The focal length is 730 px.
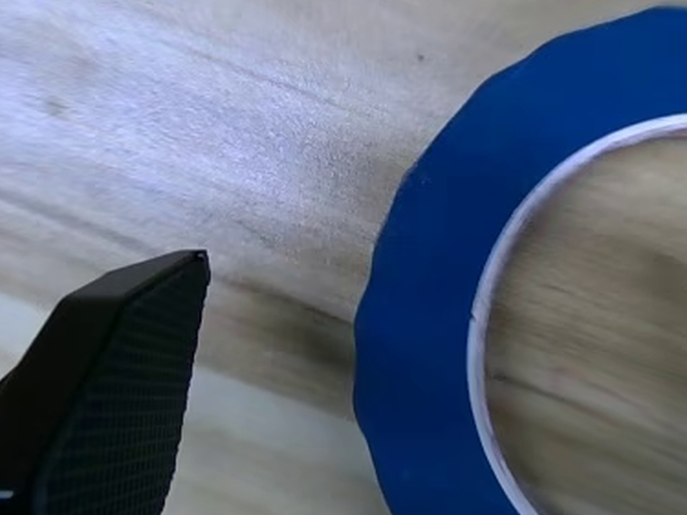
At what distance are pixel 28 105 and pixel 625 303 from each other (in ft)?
0.369

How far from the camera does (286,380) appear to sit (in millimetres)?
129

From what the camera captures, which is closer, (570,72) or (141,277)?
(141,277)

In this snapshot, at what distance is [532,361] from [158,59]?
8.6 centimetres

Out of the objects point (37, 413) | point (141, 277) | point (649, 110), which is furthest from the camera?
point (649, 110)

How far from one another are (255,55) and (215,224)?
3.2cm

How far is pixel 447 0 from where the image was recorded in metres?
0.127

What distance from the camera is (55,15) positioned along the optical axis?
0.428 ft

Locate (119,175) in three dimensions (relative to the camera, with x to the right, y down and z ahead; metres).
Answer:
(-0.040, -0.015, 0.131)

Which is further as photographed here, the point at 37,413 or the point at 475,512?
the point at 475,512

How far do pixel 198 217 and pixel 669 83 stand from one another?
3.40 inches

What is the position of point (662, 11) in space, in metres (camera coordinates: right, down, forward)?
(0.057, -0.044, 0.122)

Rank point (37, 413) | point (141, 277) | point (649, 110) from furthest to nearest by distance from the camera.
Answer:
1. point (649, 110)
2. point (141, 277)
3. point (37, 413)

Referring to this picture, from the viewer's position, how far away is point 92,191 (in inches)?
5.15

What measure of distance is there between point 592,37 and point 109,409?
0.100 meters

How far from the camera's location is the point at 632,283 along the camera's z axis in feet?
0.402

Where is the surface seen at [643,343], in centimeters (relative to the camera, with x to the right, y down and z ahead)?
(5.2, 1.5, 12.3)

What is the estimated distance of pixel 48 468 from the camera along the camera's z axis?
2.37 inches

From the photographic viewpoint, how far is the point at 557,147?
0.397 feet

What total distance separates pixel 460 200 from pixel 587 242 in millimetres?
23

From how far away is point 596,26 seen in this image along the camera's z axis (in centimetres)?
12.4

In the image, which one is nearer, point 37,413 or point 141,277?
point 37,413

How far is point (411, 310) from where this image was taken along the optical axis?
0.124m
